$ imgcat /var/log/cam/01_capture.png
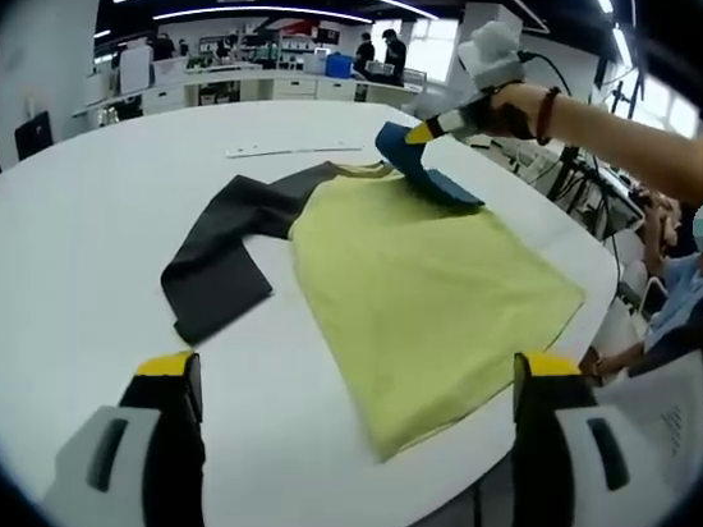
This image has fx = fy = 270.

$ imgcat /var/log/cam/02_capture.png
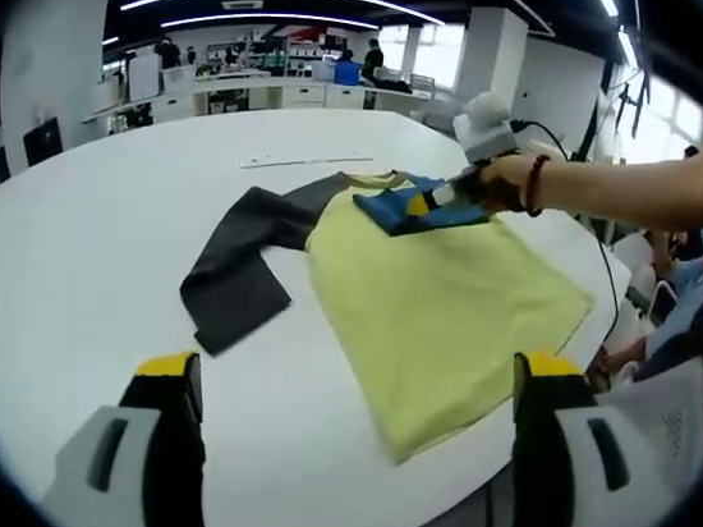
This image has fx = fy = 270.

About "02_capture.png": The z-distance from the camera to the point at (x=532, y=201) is 9.1 inches.
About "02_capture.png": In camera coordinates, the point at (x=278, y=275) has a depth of 10.9 inches.
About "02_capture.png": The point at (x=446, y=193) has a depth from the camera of 11.7 inches.
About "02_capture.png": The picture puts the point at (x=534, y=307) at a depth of 11.0 inches.
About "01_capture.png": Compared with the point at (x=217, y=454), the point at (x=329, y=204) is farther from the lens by 8.8 inches.
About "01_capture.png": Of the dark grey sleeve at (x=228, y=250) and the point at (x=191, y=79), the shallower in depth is the dark grey sleeve at (x=228, y=250).
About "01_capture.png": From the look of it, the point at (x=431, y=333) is 9.1 inches from the camera.
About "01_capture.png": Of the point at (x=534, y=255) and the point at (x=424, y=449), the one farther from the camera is the point at (x=534, y=255).
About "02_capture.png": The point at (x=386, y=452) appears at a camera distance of 6.3 inches.
